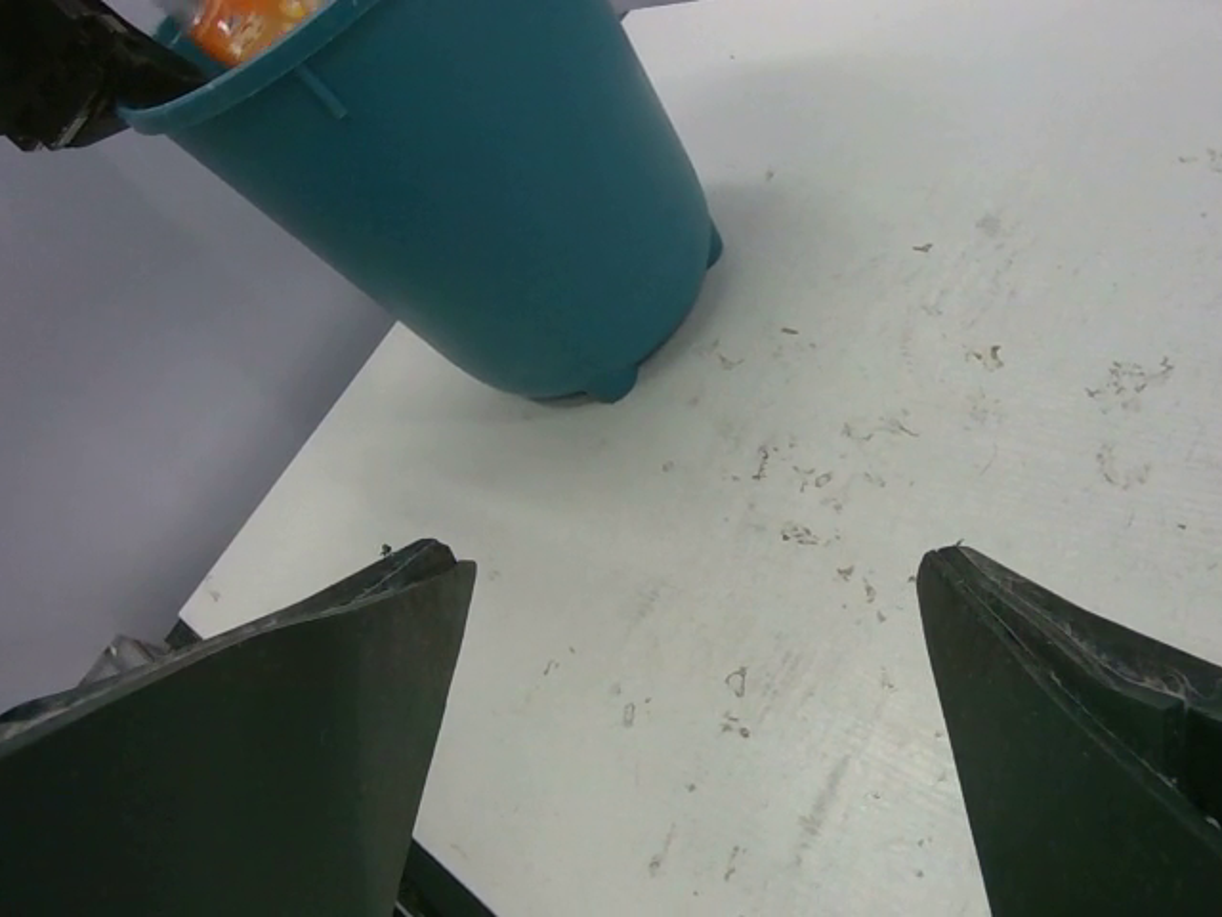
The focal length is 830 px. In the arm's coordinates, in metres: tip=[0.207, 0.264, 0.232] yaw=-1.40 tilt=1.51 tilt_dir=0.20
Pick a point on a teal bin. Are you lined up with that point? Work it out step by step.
Teal bin: at (447, 138)
Spot straight below the gripper: (974, 821)
Gap right in the picture ≈ -0.141 m
Gap up in the picture ≈ 0.264 m
Picture right, in the arm's axes = (cos(yaw), sin(yaw)) = (cos(-1.40), sin(-1.40)) = (0.170, -0.985)
Picture up, in the arm's axes = (-sin(yaw), cos(yaw)) = (0.985, 0.170)
Move = gap right · picture right + gap up · picture up = -0.141 · (0.170, -0.985) + 0.264 · (0.985, 0.170) = (0.236, 0.184) m
Goal = tip + move = (0.207, 0.264) + (0.236, 0.184) = (0.443, 0.448) m
Length of the move = √(0.236² + 0.184²) = 0.299 m
Lined up (within 0.02 m)? 0.299 ≥ 0.02, so no
